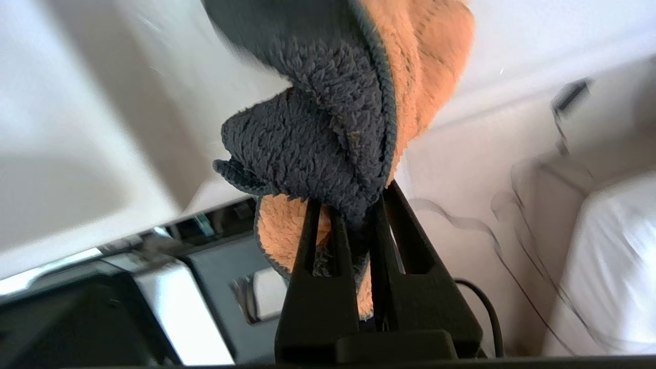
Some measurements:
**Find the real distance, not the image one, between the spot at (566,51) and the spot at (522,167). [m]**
1.20

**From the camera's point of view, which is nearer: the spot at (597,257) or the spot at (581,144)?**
spot at (597,257)

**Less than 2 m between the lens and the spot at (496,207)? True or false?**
true

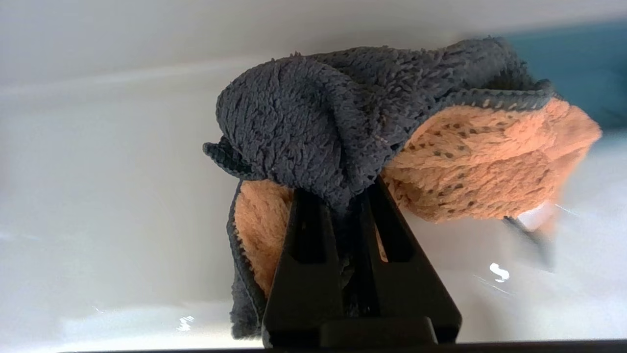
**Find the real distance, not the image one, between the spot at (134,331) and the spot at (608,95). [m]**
0.33

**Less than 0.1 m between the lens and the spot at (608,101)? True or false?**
false

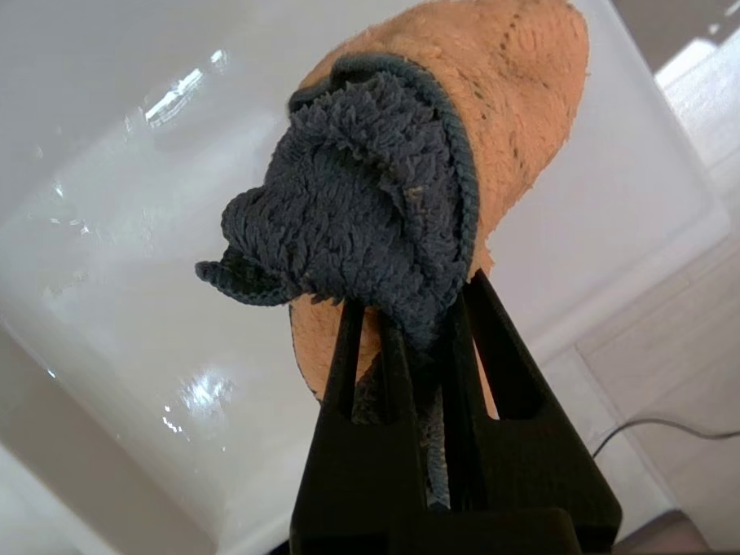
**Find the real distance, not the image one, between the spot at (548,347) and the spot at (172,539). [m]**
0.26

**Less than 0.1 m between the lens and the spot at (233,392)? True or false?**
false

